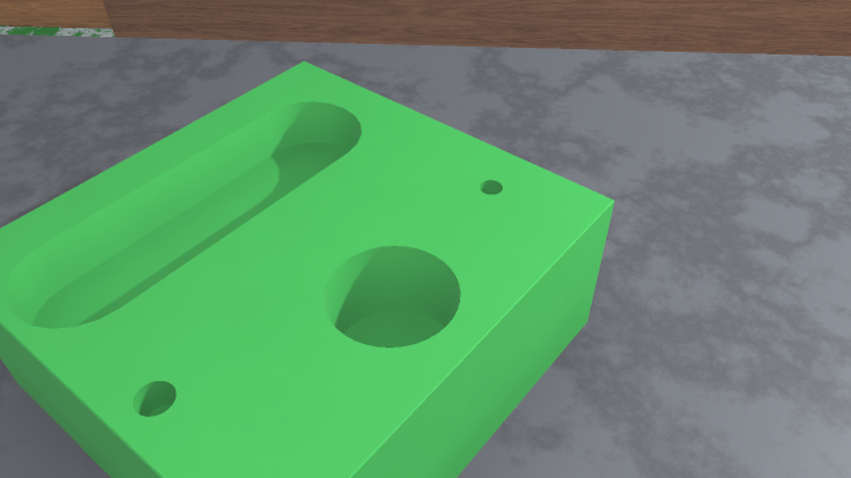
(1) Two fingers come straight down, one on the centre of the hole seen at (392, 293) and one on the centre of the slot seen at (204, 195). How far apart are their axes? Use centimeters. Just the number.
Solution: 10
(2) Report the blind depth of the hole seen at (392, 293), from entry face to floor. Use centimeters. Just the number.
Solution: 4
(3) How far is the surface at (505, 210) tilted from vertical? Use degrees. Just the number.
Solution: 90
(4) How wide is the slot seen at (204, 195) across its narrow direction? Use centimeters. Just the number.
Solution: 5
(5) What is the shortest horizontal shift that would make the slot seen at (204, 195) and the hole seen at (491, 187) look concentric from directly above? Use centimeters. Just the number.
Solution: 12
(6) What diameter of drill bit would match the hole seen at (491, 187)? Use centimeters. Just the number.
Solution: 1
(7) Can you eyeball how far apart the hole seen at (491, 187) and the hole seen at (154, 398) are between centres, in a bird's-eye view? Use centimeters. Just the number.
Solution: 16
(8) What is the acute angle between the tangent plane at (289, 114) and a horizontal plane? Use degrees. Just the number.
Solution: 90
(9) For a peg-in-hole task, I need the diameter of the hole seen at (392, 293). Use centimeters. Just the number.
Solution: 5
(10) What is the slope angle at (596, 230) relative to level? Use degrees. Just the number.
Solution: 89
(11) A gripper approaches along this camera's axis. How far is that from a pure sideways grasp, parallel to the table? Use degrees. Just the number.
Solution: 43
